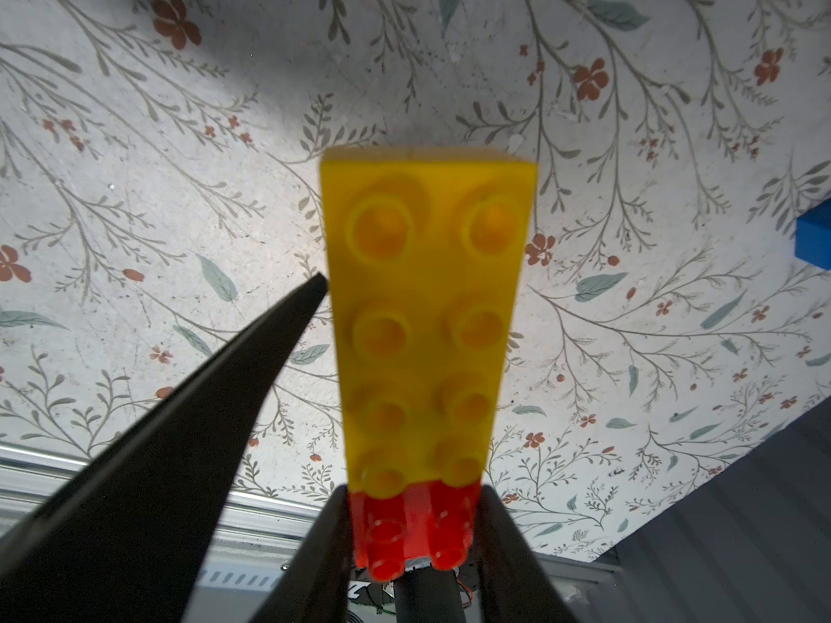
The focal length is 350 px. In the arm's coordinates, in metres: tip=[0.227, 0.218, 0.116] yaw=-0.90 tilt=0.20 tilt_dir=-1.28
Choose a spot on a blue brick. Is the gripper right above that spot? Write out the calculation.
Blue brick: at (825, 243)
Going straight down, the gripper lands at: (419, 504)
Error right in the picture ≈ 0.264 m
Error up in the picture ≈ 0.017 m
Picture right, in the arm's axes = (cos(yaw), sin(yaw)) = (cos(-0.90), sin(-0.90)) = (0.622, -0.783)
Picture up, in the arm's axes = (-sin(yaw), cos(yaw)) = (0.783, 0.622)
Move = error right × picture right + error up × picture up = 0.264 × (0.622, -0.783) + 0.017 × (0.783, 0.622) = (0.178, -0.196) m
New position = tip + move = (0.227, 0.218) + (0.178, -0.196) = (0.405, 0.022) m
Distance to move = √(0.178² + (-0.196)²) = 0.265 m
Lined up (within 0.02 m)? 0.265 ≥ 0.02, so no
